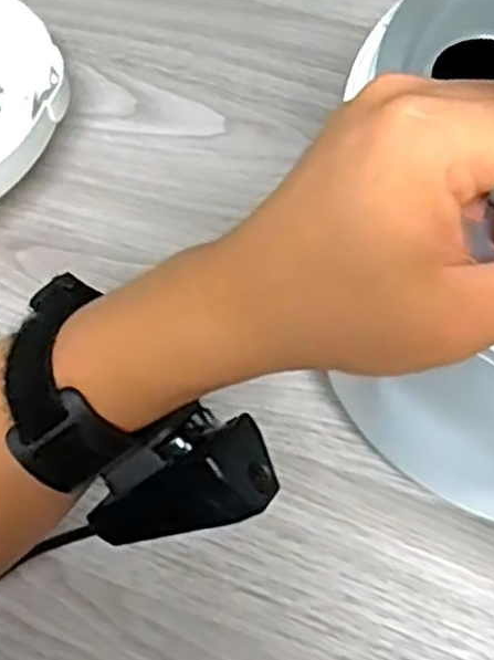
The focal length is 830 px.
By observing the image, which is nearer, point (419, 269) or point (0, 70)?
point (419, 269)

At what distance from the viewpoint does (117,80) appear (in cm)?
52.9

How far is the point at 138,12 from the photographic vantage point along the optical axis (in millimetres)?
564

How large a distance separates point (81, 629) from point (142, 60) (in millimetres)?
354

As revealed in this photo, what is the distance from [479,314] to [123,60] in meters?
0.395

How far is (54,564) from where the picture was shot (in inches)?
15.77

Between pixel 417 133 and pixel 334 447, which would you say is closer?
pixel 417 133

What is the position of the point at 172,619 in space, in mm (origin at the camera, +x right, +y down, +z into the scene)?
(-34, 133, 387)

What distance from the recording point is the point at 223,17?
1.842 feet

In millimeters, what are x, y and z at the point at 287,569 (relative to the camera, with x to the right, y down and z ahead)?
(19, 113, 401)

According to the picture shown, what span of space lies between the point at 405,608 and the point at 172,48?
0.375m

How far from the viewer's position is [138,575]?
1.303ft

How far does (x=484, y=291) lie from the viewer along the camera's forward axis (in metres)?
0.215

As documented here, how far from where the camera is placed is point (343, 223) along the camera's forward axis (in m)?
0.211

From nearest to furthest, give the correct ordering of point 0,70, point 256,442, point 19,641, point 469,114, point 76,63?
1. point 469,114
2. point 256,442
3. point 19,641
4. point 0,70
5. point 76,63

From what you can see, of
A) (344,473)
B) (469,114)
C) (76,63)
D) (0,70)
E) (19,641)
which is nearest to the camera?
(469,114)

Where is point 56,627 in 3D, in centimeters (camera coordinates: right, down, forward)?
(-8.7, 13.6, 38.3)

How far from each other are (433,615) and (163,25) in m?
0.405

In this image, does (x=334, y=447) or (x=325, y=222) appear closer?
(x=325, y=222)

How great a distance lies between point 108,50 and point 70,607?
352mm

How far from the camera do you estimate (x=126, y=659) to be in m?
0.379

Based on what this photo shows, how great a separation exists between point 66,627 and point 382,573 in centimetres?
14.8

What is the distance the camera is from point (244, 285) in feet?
0.747
